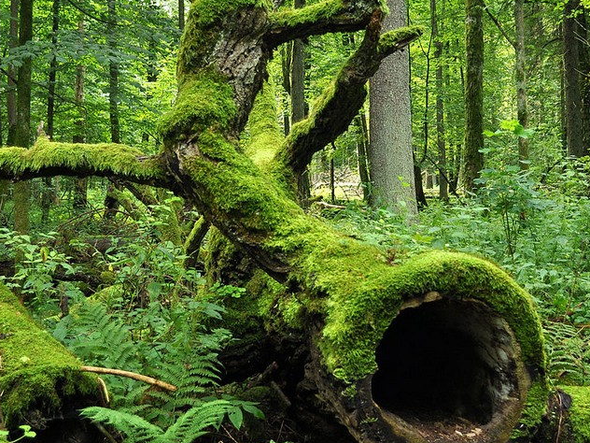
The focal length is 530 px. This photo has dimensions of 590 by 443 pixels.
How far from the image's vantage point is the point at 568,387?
317 cm

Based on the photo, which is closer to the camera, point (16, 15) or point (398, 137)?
point (398, 137)

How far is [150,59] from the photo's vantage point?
36.8 feet

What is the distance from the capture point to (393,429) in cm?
257

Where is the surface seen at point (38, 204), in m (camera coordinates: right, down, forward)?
(-7.50, -0.53, 15.72)

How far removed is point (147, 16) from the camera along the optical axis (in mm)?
10361

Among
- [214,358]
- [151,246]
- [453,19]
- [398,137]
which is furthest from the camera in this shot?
[453,19]

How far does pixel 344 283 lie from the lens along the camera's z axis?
9.34ft

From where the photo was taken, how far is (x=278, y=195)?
3.63 m

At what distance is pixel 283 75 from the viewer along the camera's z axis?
744 inches

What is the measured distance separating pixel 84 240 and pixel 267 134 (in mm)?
3452

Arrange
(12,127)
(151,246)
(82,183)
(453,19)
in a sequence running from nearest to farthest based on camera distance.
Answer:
1. (151,246)
2. (12,127)
3. (82,183)
4. (453,19)

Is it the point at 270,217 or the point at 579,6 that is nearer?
the point at 270,217

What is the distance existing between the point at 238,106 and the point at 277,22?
0.80m

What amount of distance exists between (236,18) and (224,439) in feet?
9.99

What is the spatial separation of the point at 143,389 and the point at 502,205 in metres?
3.68

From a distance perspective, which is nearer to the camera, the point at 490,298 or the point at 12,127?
the point at 490,298

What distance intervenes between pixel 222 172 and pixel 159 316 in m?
1.19

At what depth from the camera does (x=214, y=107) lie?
3893 millimetres

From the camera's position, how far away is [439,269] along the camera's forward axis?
267 centimetres

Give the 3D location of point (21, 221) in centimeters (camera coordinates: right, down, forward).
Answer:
(-422, -2, 833)

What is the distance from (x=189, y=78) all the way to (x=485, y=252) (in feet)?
10.9

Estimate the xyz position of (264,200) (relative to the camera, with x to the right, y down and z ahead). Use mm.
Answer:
(-201, -145, 3519)
